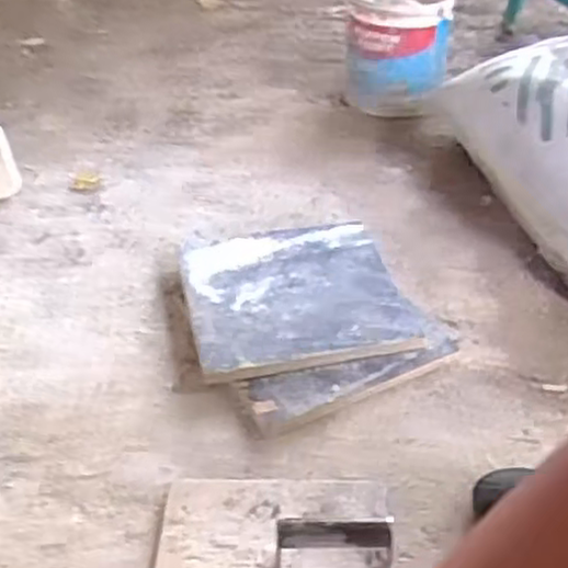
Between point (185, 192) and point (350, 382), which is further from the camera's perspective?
point (185, 192)

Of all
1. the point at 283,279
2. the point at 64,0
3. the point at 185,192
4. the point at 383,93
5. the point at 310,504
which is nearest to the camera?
the point at 310,504

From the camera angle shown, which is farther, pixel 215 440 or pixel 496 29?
pixel 496 29

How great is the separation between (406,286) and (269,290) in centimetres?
17.0

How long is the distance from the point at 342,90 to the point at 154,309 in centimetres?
63.5

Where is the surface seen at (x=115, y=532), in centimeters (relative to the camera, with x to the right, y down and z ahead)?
(-15.0, 22.4, 74.7)

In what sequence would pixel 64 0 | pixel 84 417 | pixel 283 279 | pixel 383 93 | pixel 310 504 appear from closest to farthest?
pixel 310 504 < pixel 84 417 < pixel 283 279 < pixel 383 93 < pixel 64 0

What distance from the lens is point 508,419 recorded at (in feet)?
2.729

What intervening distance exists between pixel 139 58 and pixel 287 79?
281 millimetres

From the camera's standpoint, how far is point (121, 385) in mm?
873

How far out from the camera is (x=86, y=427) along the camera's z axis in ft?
2.738

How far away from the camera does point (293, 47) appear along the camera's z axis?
5.154ft

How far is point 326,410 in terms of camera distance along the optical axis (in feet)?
2.731

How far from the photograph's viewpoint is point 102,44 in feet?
5.049

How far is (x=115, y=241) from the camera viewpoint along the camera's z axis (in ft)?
3.517

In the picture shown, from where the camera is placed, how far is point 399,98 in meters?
1.310

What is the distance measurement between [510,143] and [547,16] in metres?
0.803

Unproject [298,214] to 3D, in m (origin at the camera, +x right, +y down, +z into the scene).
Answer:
(0.022, -0.098, 1.137)

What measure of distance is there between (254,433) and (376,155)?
58.9 cm

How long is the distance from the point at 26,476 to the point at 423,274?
0.512m

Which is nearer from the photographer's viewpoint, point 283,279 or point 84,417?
point 84,417

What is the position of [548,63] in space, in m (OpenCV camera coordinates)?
(0.357, -0.299, 1.052)

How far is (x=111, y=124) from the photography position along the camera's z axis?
1315mm
